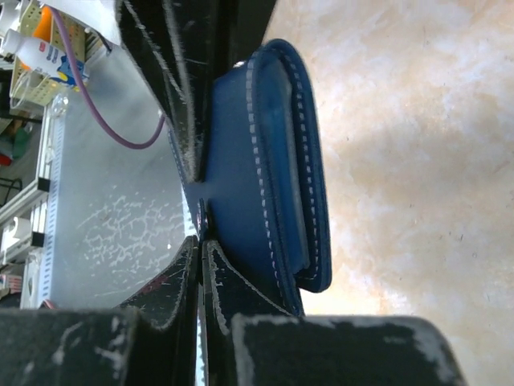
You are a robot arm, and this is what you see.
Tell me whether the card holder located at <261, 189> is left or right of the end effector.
right
